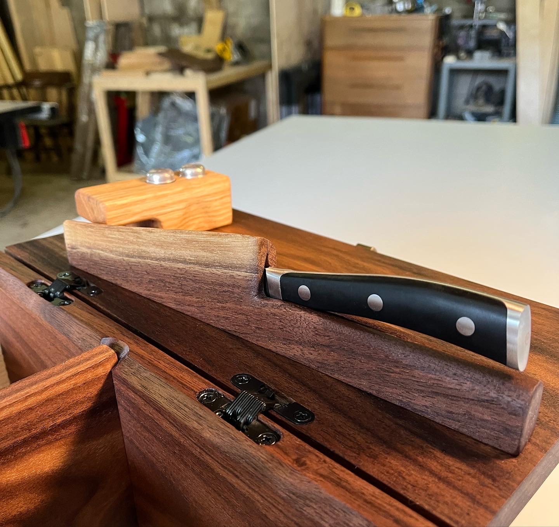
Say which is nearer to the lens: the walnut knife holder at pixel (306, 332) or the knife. the knife
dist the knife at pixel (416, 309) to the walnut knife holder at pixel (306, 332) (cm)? 6.2 cm
